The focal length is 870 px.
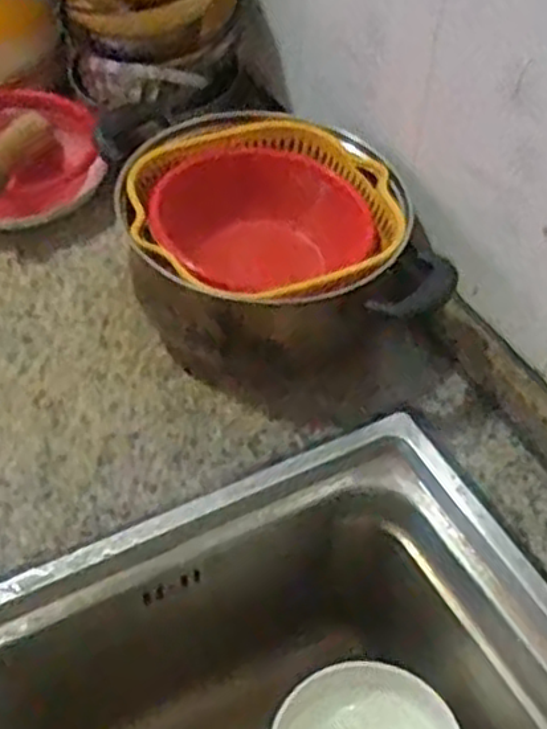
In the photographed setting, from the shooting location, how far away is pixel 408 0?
0.697 m

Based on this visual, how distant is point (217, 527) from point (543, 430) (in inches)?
10.33

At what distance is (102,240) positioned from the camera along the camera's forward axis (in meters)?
0.874

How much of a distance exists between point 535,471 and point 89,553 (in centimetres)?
35.1

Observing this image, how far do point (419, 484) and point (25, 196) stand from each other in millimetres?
482

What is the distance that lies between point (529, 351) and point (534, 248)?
88mm

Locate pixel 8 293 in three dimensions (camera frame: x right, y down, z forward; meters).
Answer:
(-0.242, -0.064, 0.824)

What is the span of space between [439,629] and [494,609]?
12.7 centimetres

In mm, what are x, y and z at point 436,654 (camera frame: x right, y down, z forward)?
(144, 257, 748)

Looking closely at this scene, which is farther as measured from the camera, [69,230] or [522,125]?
[69,230]

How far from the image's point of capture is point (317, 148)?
2.671ft

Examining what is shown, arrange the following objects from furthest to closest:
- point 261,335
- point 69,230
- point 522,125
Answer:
point 69,230 > point 261,335 > point 522,125

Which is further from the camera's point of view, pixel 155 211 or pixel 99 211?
pixel 99 211

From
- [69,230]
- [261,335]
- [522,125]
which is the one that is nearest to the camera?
[522,125]

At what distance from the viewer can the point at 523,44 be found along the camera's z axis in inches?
23.15

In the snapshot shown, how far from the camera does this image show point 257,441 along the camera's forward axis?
27.59 inches

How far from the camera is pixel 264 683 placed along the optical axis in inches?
30.88

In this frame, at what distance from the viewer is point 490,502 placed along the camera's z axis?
66.3 centimetres

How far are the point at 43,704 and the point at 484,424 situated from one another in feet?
1.483

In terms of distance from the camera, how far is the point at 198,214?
775mm

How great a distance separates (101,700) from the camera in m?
0.768

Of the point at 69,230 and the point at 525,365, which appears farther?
the point at 69,230

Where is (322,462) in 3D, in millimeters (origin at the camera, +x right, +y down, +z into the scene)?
(39, 78, 683)
